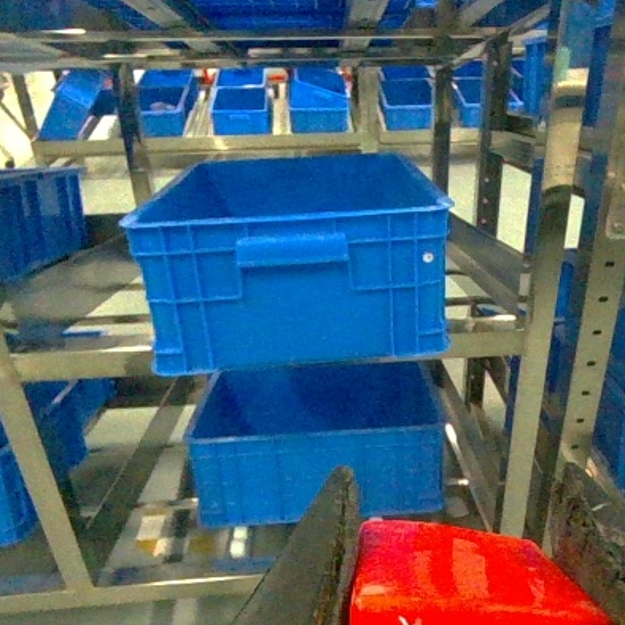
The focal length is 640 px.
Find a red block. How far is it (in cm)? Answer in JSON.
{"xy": [466, 619], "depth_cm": 7.3}
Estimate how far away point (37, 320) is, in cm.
83.8
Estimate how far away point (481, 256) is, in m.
1.050
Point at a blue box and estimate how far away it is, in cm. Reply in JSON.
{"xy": [279, 261], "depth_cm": 61.0}
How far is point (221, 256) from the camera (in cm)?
61.7
